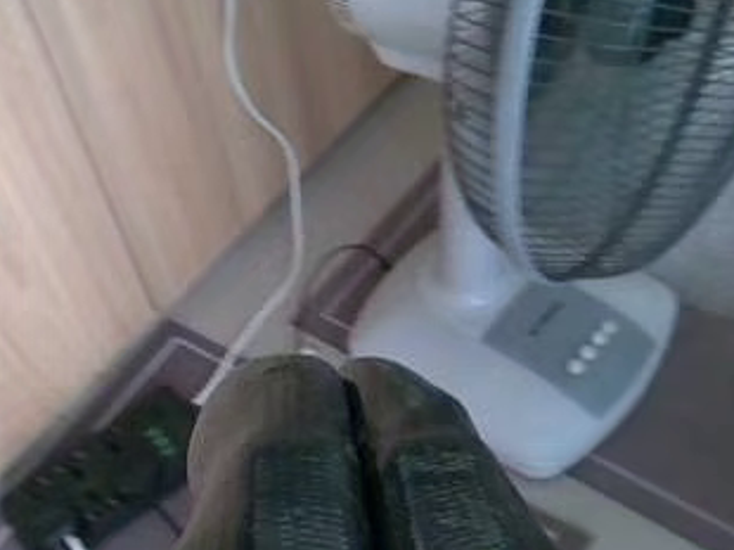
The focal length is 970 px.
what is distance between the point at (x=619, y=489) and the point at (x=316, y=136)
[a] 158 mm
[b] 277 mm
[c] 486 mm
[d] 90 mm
c
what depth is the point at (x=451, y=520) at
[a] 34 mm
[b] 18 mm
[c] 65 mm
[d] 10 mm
c
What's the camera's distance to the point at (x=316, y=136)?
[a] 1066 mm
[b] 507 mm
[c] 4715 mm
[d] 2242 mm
a
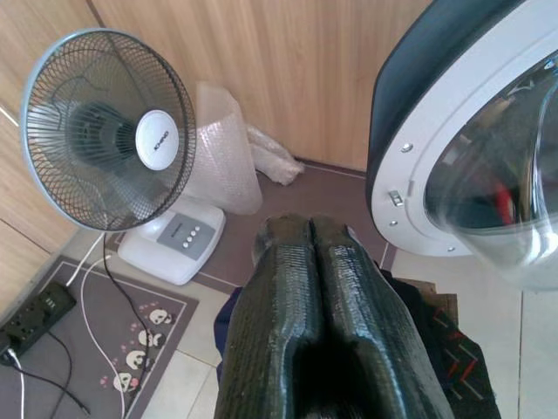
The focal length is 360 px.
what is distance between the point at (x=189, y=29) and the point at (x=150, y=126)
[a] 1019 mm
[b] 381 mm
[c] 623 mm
b
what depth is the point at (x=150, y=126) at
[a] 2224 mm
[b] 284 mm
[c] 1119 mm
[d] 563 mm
d
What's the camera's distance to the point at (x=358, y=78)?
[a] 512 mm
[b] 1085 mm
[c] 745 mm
c
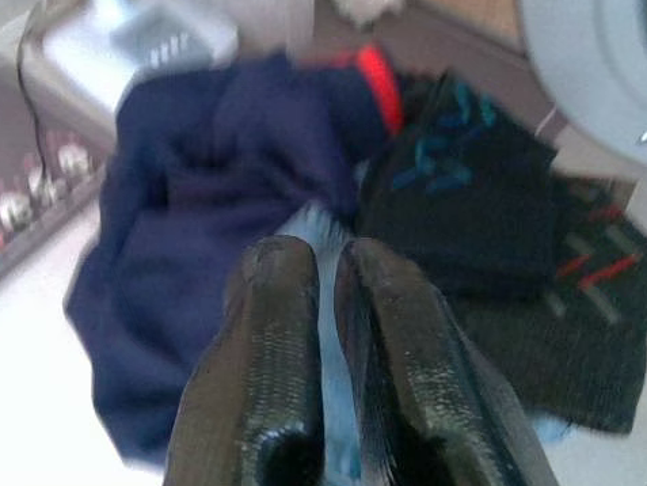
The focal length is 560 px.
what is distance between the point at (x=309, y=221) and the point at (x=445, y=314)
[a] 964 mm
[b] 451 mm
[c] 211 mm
c
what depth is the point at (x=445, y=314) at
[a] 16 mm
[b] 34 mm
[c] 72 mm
c
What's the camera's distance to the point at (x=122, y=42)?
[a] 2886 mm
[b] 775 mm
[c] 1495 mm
b
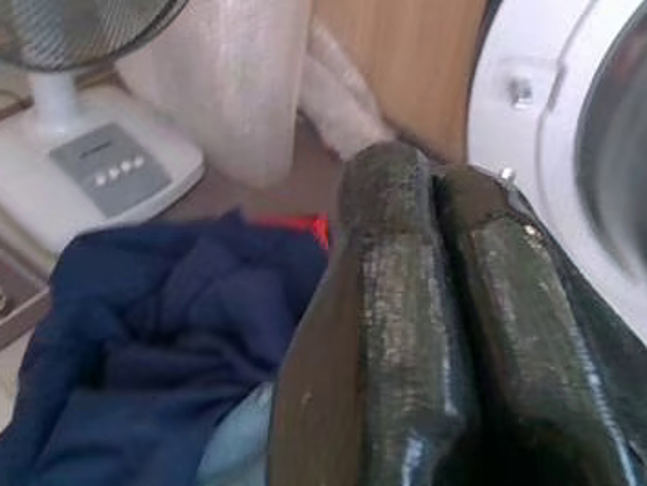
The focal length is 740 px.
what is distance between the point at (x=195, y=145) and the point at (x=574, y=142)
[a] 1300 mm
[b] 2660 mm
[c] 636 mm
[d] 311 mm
c
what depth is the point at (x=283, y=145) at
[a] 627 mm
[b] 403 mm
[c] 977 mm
c
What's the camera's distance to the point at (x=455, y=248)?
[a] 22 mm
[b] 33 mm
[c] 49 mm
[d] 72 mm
d
